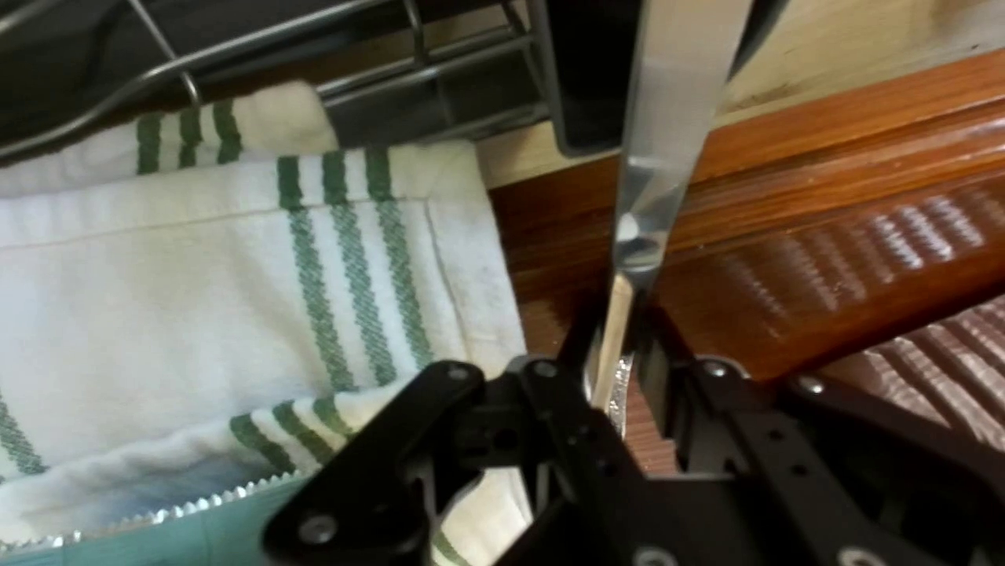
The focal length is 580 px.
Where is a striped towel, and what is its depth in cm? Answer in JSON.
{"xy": [239, 288], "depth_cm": 15.4}
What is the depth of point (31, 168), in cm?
16.8
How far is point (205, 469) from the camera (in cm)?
16.2
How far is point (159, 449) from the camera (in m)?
0.158
